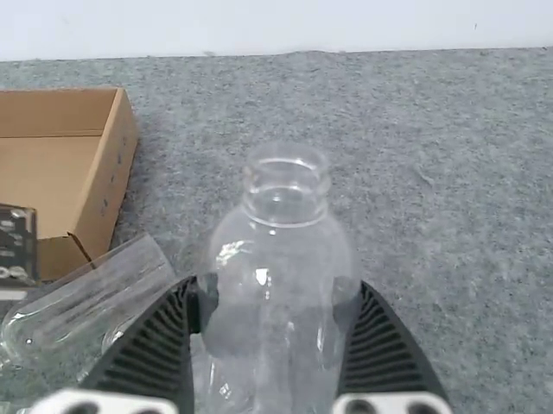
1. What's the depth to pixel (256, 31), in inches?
18.4in.
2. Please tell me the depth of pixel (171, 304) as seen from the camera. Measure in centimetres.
11.0cm.
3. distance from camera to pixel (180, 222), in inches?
12.4in.
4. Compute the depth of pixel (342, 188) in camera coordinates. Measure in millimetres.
335mm.
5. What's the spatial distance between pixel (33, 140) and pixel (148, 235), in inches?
6.7in.
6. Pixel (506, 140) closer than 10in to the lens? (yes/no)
No.
